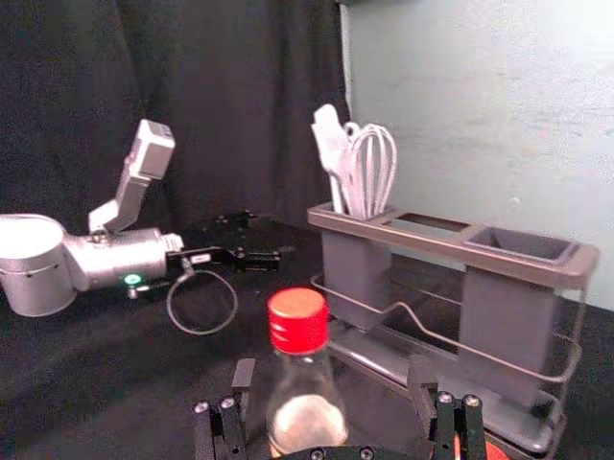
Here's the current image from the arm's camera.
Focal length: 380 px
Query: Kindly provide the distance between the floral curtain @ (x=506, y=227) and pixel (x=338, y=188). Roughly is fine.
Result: I don't see the floral curtain anywhere in the frame.
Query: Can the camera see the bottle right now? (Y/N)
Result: Y
